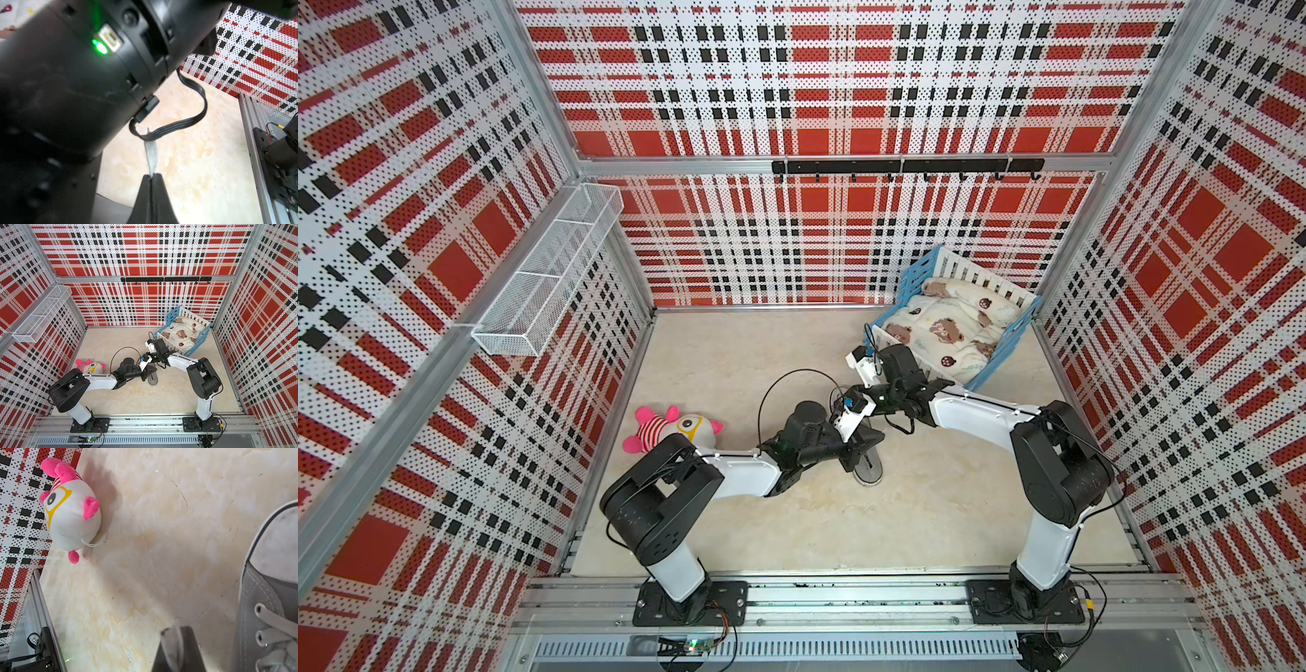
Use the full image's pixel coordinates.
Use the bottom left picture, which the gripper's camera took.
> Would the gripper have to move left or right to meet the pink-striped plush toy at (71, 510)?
Left, I think.
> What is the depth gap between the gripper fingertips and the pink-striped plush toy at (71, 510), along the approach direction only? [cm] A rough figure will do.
Estimated 23 centimetres.
